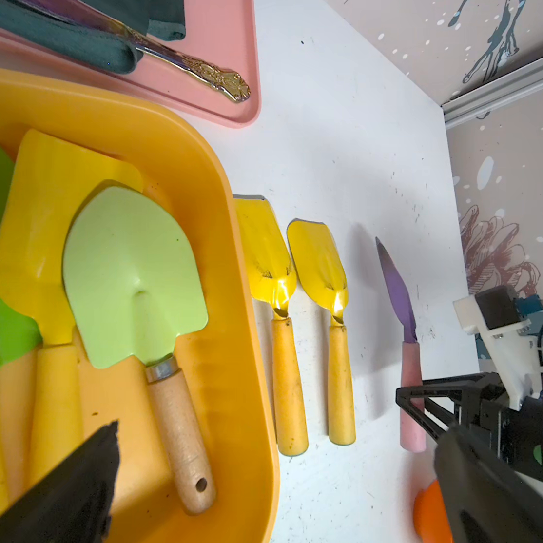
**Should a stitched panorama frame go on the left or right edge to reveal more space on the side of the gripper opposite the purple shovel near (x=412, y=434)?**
left

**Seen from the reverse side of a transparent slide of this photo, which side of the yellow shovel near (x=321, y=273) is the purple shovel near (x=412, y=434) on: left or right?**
left

